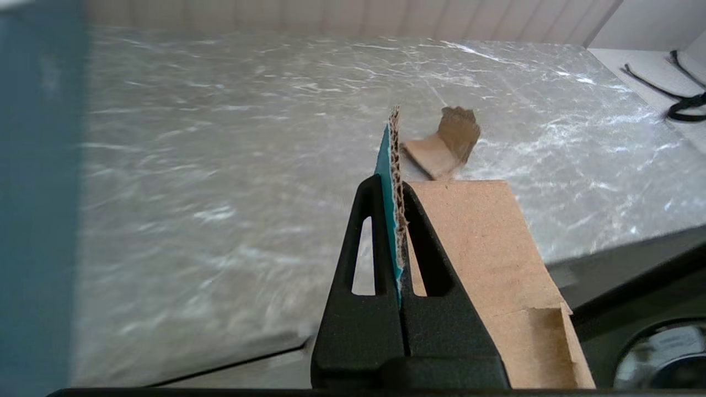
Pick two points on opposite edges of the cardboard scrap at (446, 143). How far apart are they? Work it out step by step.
Physical size ≈ 10.3 cm
Edges: (421, 166), (475, 119)
Apparent size = √((475 - 421)² + (166 - 119)²) = 72 px
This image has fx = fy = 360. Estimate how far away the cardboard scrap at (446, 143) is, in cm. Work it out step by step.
Distance = focal length × physical size / apparent size = 360 × 10.3 / 72 = 51.5 cm
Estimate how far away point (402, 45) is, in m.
0.71
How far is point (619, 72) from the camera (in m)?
0.85
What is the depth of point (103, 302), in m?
0.31
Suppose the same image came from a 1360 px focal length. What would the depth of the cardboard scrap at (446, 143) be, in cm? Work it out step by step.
Distance = focal length × physical size / apparent size = 1360 × 10.3 / 72 = 194.6 cm
